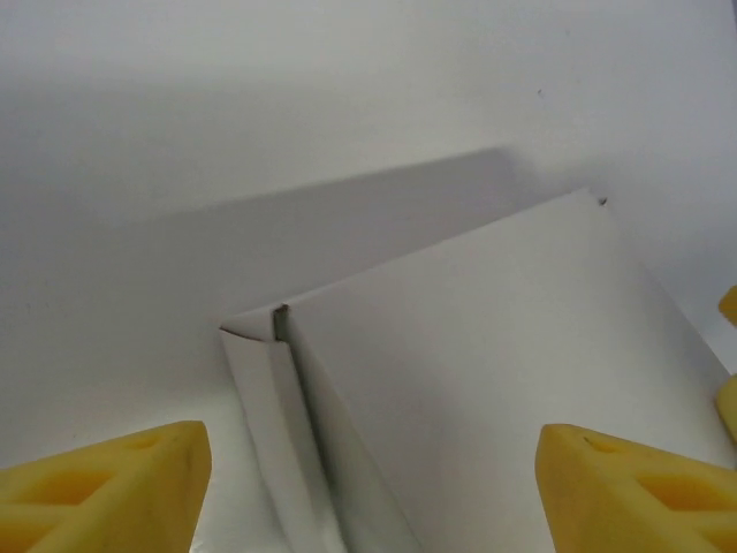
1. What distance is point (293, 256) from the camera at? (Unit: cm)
14.6cm
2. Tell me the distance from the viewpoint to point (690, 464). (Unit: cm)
7.1cm
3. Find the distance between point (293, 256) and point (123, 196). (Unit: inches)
2.0in
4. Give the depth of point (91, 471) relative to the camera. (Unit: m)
0.071m
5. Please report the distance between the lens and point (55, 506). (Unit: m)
0.061m
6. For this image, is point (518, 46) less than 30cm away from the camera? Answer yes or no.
yes
